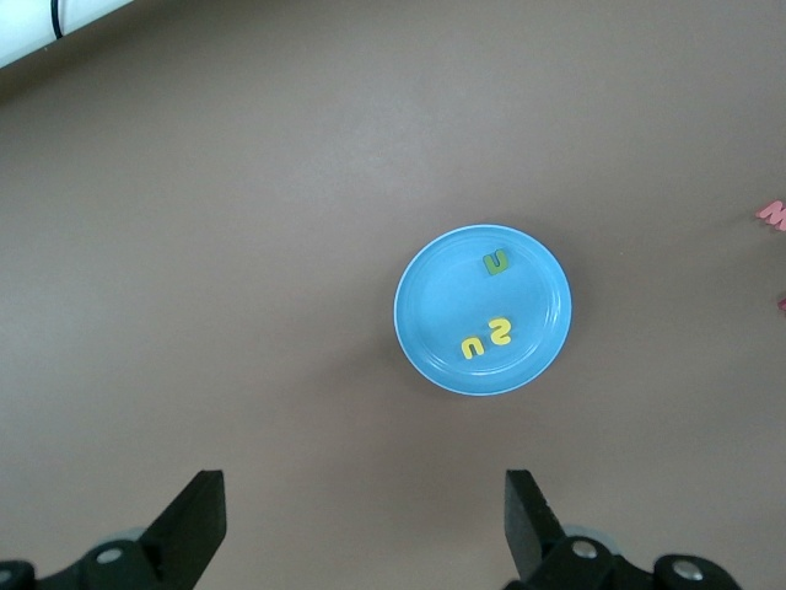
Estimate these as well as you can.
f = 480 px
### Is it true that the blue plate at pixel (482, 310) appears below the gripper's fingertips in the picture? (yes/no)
No.

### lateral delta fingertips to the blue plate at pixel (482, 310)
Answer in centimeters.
Centering the tool tip on the blue plate at pixel (482, 310) calls for a sideways translation of 10.8 centimeters right.

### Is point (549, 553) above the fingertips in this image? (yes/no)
No.

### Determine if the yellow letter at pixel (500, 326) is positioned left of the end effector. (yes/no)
No.

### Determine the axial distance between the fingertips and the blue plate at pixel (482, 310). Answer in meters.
Along the gripper's pointing direction, the blue plate at pixel (482, 310) lies ahead of the fingertips by 0.389 meters.

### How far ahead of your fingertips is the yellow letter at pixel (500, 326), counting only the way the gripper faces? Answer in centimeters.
The forward distance from the fingertips along the approach axis to the yellow letter at pixel (500, 326) is 38.6 centimeters.

